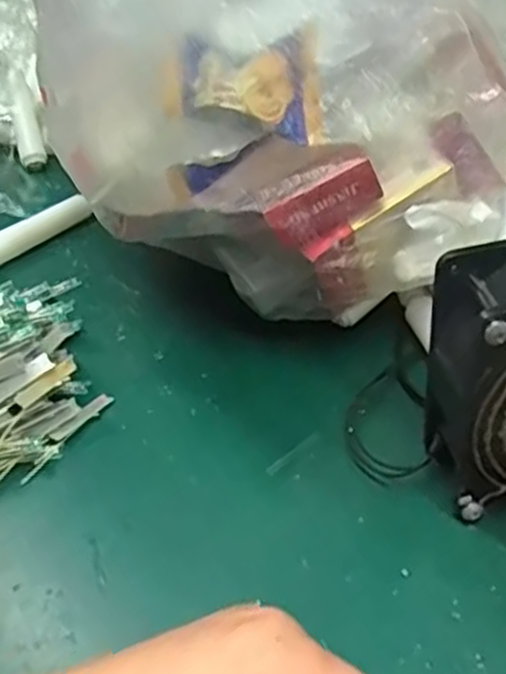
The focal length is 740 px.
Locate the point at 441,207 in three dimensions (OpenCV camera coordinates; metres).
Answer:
(0.093, -0.063, 0.352)

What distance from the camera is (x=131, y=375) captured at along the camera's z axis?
40.7 centimetres

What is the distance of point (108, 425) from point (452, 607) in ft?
0.60

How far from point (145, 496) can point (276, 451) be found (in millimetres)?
63

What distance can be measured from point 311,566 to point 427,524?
0.05 meters

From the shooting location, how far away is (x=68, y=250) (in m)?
0.49

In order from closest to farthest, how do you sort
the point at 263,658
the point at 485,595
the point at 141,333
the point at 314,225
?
the point at 263,658 < the point at 485,595 < the point at 314,225 < the point at 141,333

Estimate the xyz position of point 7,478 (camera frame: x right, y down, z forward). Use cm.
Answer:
(-11.3, 6.3, 36.5)

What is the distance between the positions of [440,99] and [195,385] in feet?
0.63

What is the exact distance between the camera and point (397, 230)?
0.35 meters

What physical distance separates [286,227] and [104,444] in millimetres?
140

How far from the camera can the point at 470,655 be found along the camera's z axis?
289mm

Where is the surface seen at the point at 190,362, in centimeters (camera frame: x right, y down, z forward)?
(-3.3, 1.2, 40.8)

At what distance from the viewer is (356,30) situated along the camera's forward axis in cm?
31.5

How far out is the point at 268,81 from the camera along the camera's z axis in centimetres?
30.7

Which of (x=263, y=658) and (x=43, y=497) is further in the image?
(x=43, y=497)

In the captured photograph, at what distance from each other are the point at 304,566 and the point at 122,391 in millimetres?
133

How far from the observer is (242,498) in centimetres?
35.0

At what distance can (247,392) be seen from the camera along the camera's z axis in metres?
0.39

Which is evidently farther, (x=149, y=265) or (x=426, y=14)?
(x=149, y=265)

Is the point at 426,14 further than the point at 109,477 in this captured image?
No

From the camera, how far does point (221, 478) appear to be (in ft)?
1.17

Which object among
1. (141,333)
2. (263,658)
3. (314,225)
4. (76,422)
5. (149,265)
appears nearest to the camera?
(263,658)
